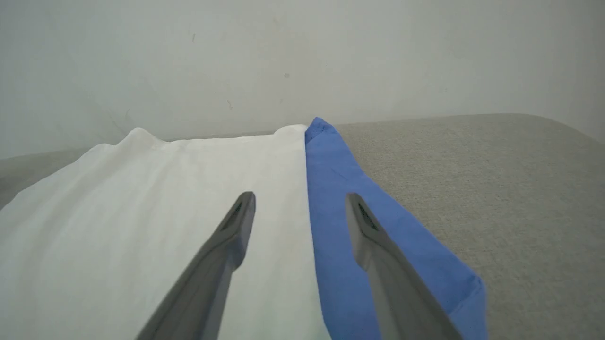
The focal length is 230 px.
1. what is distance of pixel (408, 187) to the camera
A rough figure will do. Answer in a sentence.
The range from the camera to pixel (408, 187) is 22cm.
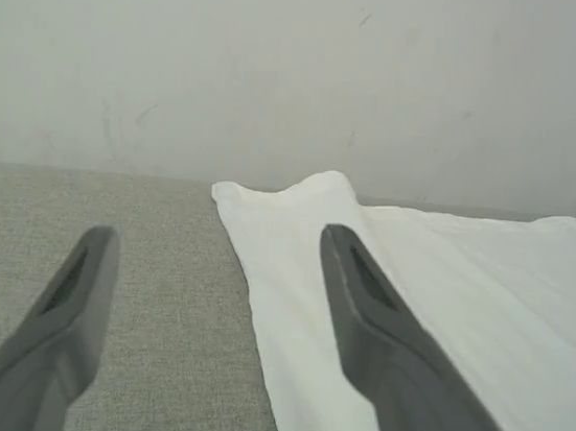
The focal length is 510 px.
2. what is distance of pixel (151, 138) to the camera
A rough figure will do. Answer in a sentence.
The range from the camera to pixel (151, 138) is 52cm.
